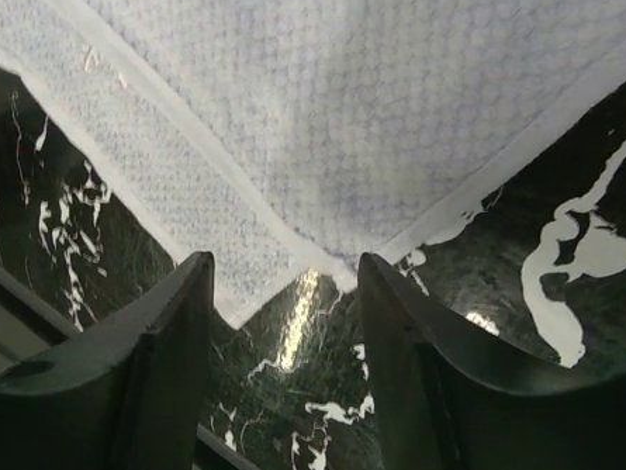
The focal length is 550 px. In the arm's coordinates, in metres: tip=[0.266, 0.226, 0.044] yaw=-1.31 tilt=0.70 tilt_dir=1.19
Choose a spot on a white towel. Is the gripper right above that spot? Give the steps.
White towel: at (303, 52)
Going straight down, the gripper lands at: (338, 220)
Error right in the image ~ -0.010 m
Error up in the image ~ 0.051 m
Image right, in the arm's axes = (cos(yaw), sin(yaw)) = (cos(-1.31), sin(-1.31)) = (0.258, -0.966)
Image up, in the arm's axes = (-sin(yaw), cos(yaw)) = (0.966, 0.258)
Move = error right * image right + error up * image up = -0.010 * (0.258, -0.966) + 0.051 * (0.966, 0.258) = (0.047, 0.023) m
Target = tip + move = (0.266, 0.226) + (0.047, 0.023) = (0.313, 0.249) m
Distance to move = sqrt(0.047**2 + 0.023**2) = 0.052 m
Lined up (within 0.02 m)? 0.052 >= 0.02, so no
